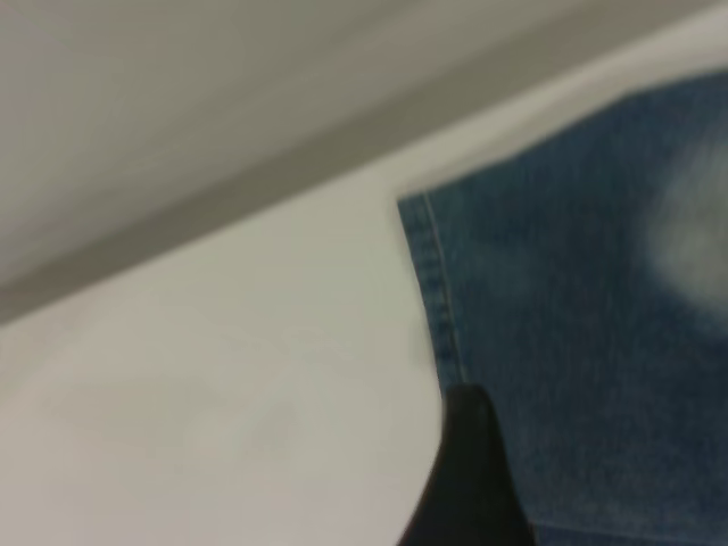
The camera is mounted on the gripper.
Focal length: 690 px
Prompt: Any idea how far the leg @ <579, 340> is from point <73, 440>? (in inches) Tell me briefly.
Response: It comes to 13.1in.

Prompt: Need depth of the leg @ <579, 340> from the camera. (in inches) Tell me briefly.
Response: Maybe 14.5in.

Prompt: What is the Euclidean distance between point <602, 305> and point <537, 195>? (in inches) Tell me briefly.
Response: About 2.7in.

